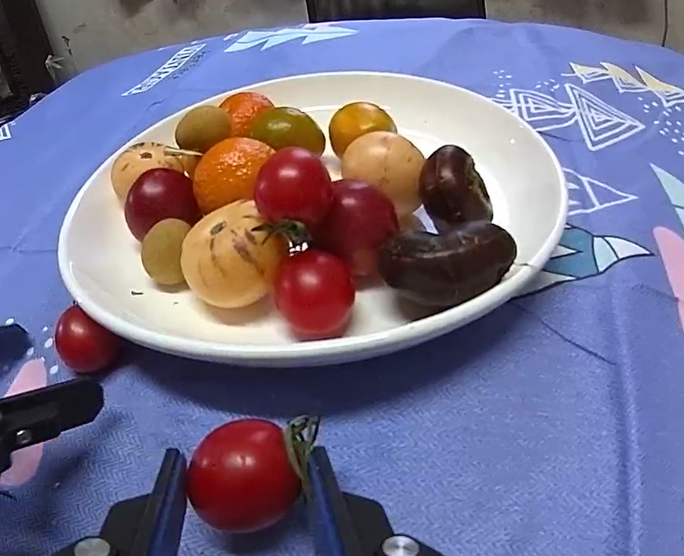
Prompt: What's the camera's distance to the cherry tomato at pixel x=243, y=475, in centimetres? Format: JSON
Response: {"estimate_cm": 10.1}

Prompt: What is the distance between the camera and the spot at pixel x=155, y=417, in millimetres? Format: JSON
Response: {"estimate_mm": 160}

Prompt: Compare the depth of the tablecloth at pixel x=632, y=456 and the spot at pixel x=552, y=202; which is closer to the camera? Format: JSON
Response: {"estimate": "tablecloth at pixel x=632, y=456"}

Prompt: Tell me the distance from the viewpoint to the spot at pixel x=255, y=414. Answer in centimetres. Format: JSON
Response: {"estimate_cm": 15.8}

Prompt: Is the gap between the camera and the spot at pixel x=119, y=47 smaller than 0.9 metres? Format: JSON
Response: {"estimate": false}

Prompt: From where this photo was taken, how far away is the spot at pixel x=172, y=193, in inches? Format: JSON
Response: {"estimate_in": 8.2}

